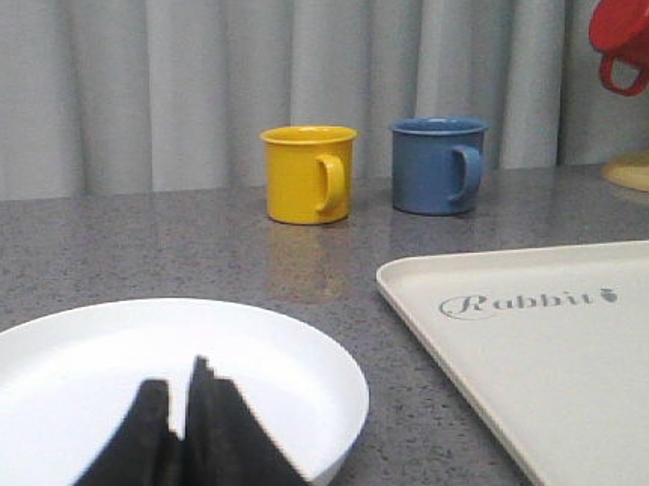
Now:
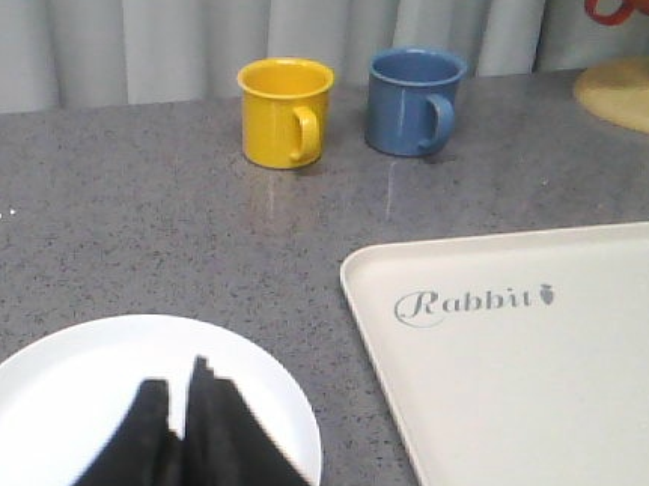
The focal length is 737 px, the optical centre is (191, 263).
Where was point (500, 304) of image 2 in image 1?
[557, 303]
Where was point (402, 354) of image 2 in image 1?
[453, 338]
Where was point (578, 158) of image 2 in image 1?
[619, 213]
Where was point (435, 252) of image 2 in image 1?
[479, 266]
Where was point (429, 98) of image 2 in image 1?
[455, 147]
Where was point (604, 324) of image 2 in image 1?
out of view
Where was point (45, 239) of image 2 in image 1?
[61, 272]
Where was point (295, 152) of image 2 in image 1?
[321, 203]
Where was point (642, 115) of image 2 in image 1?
out of view
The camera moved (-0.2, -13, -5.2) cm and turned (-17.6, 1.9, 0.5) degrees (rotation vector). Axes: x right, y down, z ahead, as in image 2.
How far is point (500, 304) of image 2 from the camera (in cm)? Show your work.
In image 1: (557, 303)
Lens distortion: small
With the camera's turn undone = (557, 303) rotated by (17.6, -1.9, -0.5) degrees = (537, 70)
Parallax in y = 70 - 304 = -234 px
Pixels from centre = 70 - 263 = -193 px
Depth = (focal length × move down - pixels from centre × move ahead) / parallax = (737 × (-13) - (-193) × (-5.2)) / (-234) = (-9581 - 1003.6) / (-234) = -10584.6 / (-234) = 45.2 cm
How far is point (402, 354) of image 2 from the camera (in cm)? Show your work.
In image 1: (453, 338)
Lens distortion: small
With the camera's turn undone = (453, 338) rotated by (17.6, -1.9, -0.5) degrees = (429, 107)
Parallax in y = 107 - 354 = -247 px
Pixels from centre = 107 - 263 = -156 px
Depth = (focal length × move down - pixels from centre × move ahead) / parallax = (737 × (-13) - (-156) × (-5.2)) / (-247) = (-9581 - 811.2) / (-247) = -10392.2 / (-247) = 42.1 cm
